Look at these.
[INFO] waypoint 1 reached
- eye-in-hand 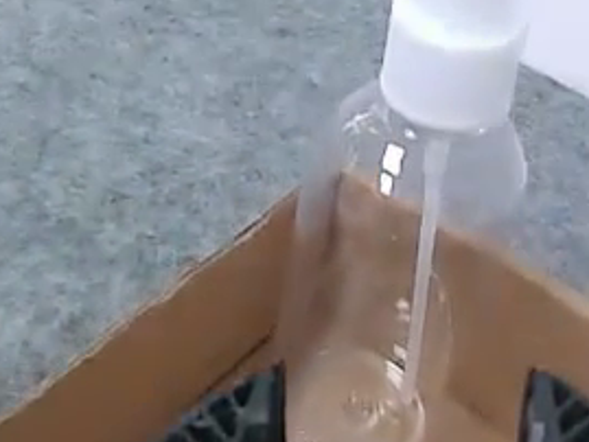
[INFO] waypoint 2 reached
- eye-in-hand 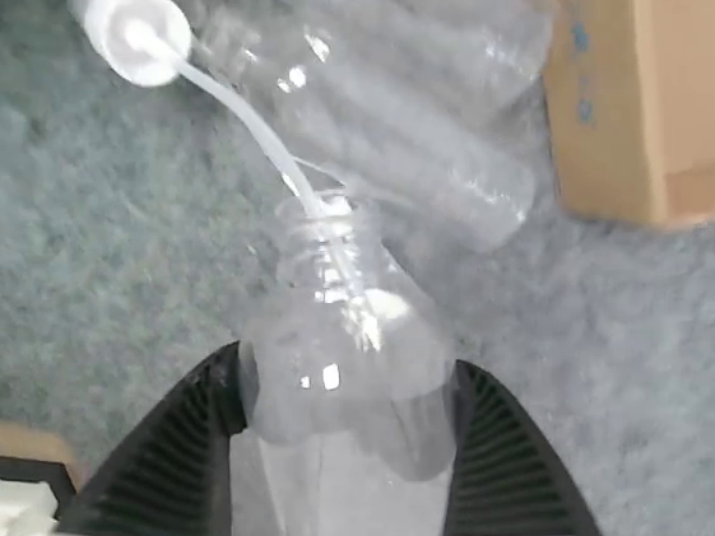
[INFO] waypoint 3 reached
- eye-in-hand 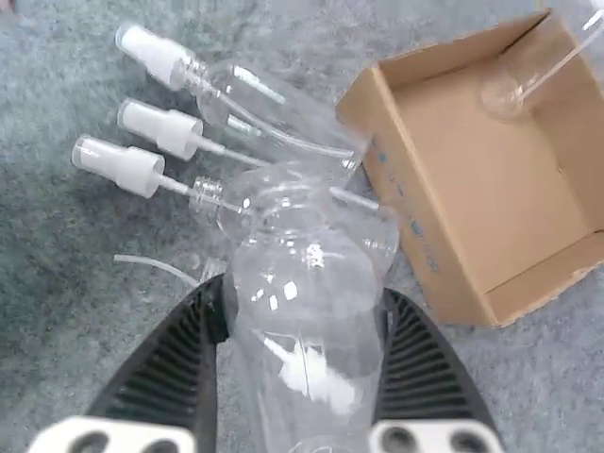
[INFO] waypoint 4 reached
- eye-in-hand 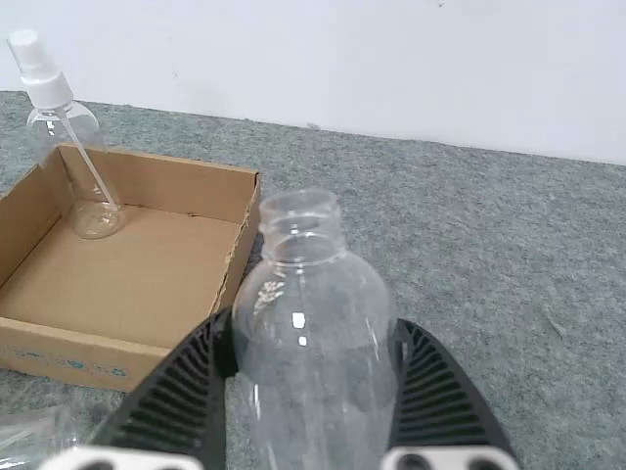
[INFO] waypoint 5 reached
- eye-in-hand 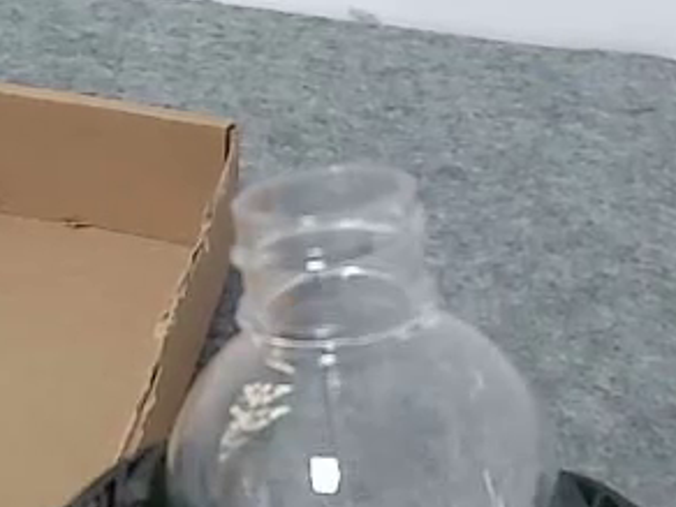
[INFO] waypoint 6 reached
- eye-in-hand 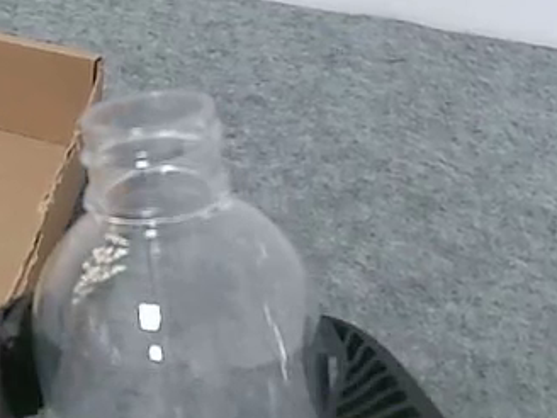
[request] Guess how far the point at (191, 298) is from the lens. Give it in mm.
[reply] 113
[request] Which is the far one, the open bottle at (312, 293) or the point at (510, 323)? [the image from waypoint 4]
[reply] point at (510, 323)
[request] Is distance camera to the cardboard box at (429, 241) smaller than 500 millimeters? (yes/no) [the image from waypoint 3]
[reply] Yes.
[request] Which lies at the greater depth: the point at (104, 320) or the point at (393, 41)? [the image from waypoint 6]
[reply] point at (393, 41)
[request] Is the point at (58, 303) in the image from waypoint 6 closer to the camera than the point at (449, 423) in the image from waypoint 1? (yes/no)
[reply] Yes.
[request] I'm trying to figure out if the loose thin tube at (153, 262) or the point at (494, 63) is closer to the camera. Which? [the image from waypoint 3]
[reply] loose thin tube at (153, 262)
